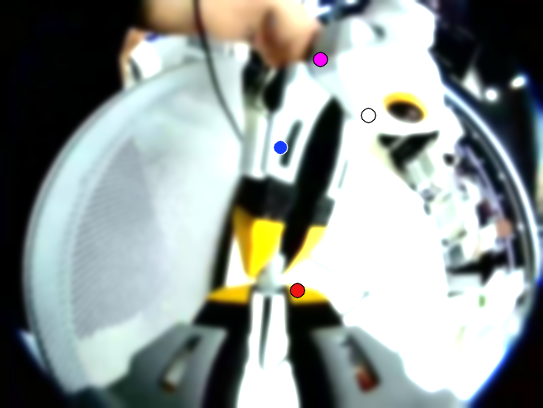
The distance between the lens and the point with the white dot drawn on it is 0.087 m.
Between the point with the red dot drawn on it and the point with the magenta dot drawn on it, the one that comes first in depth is the point with the magenta dot drawn on it.
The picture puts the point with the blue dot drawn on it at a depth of 0.081 m.
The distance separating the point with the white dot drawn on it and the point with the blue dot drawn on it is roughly 0.061 m.
